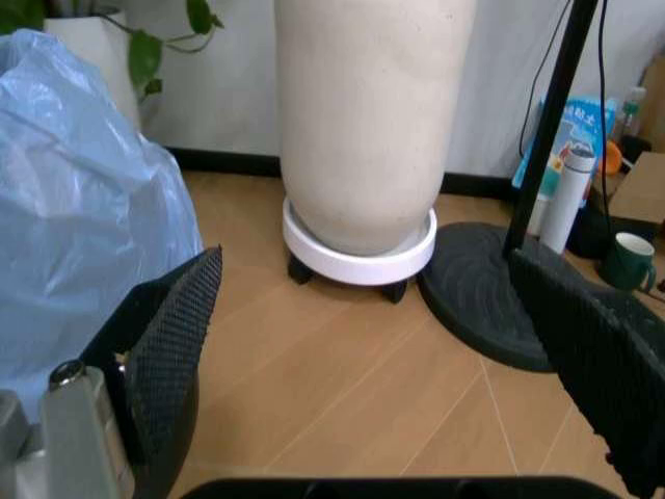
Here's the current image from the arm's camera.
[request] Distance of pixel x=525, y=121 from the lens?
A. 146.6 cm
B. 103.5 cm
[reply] B
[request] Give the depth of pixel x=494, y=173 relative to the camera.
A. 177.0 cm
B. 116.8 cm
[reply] B
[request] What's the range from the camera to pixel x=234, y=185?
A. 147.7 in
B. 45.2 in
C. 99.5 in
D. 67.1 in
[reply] B
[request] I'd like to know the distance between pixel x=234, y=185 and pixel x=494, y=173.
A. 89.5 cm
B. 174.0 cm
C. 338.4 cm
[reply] A
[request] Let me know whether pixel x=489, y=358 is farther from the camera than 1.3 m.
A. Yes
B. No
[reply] B
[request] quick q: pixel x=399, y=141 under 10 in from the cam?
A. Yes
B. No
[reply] B
